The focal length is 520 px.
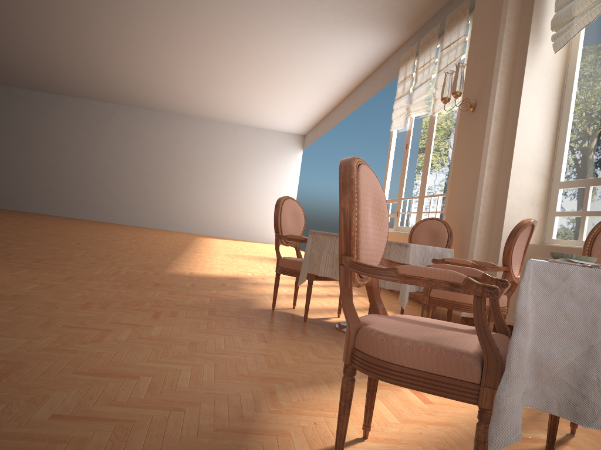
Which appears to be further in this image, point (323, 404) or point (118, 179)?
point (118, 179)

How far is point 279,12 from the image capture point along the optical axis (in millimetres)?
8181

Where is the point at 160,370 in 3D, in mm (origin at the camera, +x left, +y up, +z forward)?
(595, -591, 2213)

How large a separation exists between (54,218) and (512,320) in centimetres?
1400

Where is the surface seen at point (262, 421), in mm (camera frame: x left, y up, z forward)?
(130, -656, 1792)

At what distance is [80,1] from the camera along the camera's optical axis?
8831 millimetres

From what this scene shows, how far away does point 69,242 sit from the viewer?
7.87 meters

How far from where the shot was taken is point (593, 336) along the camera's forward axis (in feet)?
3.35

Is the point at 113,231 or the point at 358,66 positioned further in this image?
the point at 113,231

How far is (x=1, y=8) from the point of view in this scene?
31.8 ft

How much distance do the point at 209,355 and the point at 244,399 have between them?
0.61 m

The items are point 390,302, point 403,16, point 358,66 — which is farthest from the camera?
point 358,66

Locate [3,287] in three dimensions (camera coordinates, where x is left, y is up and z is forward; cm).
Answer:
(204, -39, 358)

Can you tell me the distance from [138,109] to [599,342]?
18248 mm

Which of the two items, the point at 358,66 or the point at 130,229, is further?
the point at 130,229

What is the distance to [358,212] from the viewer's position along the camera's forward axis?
4.94 ft

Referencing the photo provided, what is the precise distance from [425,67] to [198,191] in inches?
476

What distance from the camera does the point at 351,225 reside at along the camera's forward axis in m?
1.48

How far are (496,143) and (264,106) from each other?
37.1 ft

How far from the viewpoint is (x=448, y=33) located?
656cm

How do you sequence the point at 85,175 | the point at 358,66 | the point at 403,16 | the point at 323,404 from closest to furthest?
the point at 323,404
the point at 403,16
the point at 358,66
the point at 85,175

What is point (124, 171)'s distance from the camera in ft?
57.9

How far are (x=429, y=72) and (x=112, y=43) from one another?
7.14 m
